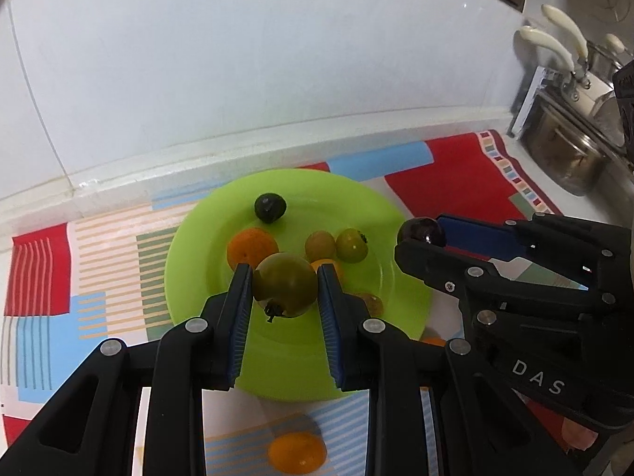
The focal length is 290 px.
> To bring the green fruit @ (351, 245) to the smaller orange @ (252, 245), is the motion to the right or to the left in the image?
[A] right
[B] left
[B]
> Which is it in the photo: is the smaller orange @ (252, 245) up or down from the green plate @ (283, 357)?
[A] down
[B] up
[B]
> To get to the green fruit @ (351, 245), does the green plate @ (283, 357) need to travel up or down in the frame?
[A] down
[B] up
[B]
